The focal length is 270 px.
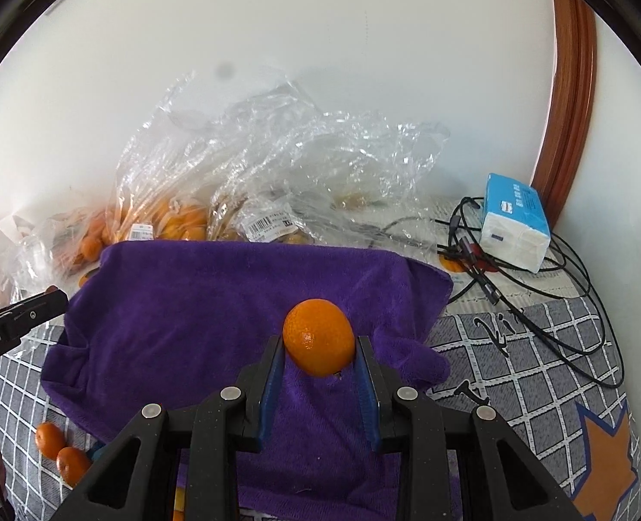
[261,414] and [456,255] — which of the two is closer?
[261,414]

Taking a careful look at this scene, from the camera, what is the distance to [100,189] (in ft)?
1.096

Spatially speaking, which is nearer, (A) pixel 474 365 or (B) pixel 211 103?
(A) pixel 474 365

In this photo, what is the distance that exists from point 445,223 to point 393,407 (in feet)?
0.962

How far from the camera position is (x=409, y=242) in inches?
10.94

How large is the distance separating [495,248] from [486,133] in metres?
0.189

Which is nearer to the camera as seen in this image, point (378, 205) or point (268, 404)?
point (268, 404)

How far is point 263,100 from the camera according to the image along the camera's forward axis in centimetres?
27.5

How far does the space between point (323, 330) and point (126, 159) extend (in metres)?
0.355

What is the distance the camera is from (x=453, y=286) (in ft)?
0.727

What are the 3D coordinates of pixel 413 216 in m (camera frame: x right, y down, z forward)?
(0.110, -0.053, 0.300)

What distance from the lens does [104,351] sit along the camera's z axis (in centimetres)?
18.7

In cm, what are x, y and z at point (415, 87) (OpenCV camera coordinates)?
(12.2, -22.7, 27.7)

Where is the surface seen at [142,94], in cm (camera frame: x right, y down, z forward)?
(-24.6, -23.8, 25.5)

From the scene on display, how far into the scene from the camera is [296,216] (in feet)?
0.869

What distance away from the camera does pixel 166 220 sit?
0.284 metres

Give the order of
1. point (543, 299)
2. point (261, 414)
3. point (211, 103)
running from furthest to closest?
1. point (211, 103)
2. point (543, 299)
3. point (261, 414)

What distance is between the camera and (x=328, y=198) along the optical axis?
0.965ft

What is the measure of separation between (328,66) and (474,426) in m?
0.354

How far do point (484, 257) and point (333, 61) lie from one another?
0.294 m

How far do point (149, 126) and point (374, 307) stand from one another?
303 millimetres

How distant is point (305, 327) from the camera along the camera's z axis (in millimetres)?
106

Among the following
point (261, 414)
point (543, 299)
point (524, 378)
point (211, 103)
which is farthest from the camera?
point (211, 103)
